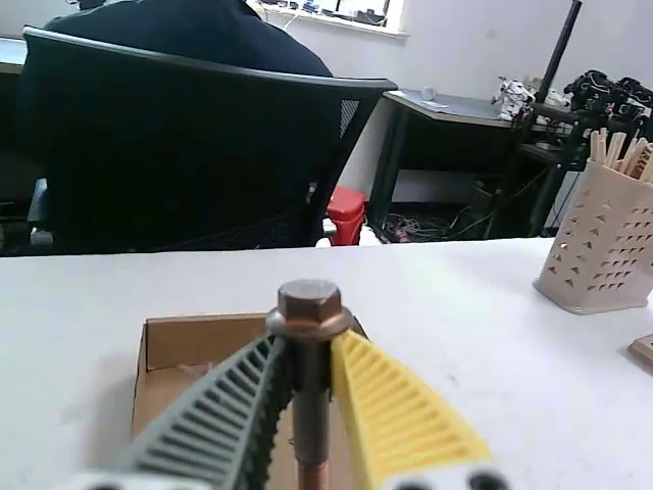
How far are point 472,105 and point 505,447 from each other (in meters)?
1.701

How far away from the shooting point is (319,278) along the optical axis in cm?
47.7

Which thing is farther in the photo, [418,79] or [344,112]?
[418,79]

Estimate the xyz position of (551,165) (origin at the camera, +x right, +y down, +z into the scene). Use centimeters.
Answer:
(74.4, -26.5, 153.1)

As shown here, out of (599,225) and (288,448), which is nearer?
(288,448)

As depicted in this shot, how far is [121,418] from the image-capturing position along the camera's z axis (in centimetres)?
28.9

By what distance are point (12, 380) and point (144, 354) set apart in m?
0.091

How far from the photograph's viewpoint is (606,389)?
377 millimetres

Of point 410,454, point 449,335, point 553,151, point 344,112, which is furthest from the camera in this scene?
point 553,151

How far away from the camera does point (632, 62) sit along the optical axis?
2.063 m

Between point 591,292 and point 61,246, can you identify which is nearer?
point 591,292

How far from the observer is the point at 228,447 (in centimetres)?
8.3

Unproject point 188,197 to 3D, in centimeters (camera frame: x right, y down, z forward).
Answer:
(-19.1, -6.7, 63.5)

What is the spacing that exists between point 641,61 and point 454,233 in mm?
1177

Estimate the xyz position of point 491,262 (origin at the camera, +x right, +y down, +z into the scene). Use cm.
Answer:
(20.4, 2.1, 57.2)

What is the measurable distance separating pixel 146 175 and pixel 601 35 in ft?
7.010

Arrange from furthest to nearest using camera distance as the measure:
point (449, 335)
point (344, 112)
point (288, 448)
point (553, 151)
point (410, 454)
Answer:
point (553, 151) → point (344, 112) → point (449, 335) → point (288, 448) → point (410, 454)

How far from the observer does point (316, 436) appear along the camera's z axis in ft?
0.397

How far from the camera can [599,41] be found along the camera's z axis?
1989mm

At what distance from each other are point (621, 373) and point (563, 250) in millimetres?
136

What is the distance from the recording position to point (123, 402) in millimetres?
299

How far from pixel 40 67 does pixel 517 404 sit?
57.7 centimetres

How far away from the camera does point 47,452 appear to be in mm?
261
